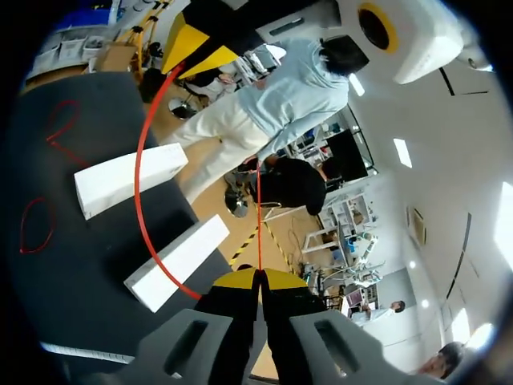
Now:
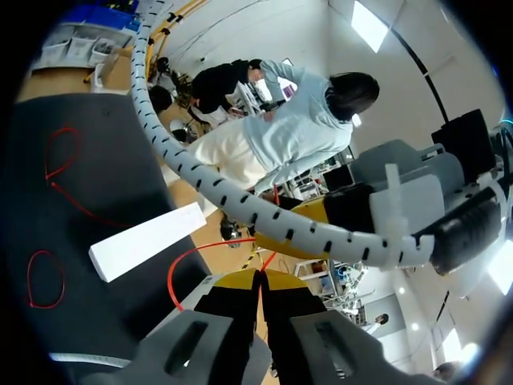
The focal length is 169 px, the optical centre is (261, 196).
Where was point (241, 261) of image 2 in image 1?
[248, 231]
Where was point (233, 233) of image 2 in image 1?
[238, 203]
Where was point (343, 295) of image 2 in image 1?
[353, 266]
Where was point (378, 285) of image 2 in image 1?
[389, 257]
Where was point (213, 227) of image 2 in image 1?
[217, 197]
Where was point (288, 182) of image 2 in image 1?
[290, 146]
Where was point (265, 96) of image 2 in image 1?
[261, 67]
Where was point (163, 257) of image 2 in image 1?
[149, 200]
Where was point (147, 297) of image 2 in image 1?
[130, 240]
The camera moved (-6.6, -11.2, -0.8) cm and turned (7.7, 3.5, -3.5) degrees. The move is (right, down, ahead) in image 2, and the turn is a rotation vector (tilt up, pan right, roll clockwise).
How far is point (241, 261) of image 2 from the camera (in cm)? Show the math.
Same point in image 1: (248, 231)
Lens distortion: small
With the camera's turn undone = (248, 231) rotated by (-7.7, -3.5, 3.5) degrees = (234, 255)
Shift in x = 234 - 241 = -7 px, too small to triangulate
Depth ≈ 184.5 cm
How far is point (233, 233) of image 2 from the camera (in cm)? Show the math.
Same point in image 1: (238, 203)
Lens distortion: small
With the camera's turn undone = (238, 203) rotated by (-7.7, -3.5, 3.5) degrees = (226, 224)
Shift in y = 224 - 233 = -9 px, too small to triangulate
Depth ≈ 182.1 cm
